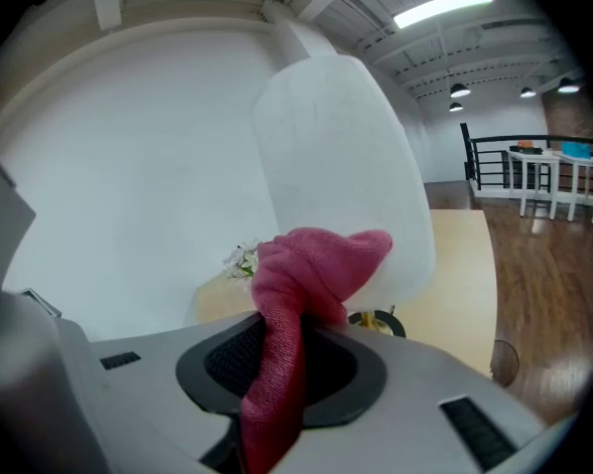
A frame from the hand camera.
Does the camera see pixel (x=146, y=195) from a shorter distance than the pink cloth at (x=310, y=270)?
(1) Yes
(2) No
2

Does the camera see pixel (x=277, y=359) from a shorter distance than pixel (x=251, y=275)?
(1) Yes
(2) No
1

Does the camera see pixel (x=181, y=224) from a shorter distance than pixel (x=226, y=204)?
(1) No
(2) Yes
2

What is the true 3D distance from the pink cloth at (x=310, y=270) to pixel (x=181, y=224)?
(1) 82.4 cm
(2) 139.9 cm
1

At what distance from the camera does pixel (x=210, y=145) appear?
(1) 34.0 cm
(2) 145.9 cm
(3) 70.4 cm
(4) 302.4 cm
3

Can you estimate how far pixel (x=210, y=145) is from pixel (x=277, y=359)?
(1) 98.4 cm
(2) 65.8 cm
1

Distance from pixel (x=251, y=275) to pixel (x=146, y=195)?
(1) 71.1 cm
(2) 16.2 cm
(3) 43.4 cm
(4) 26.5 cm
1

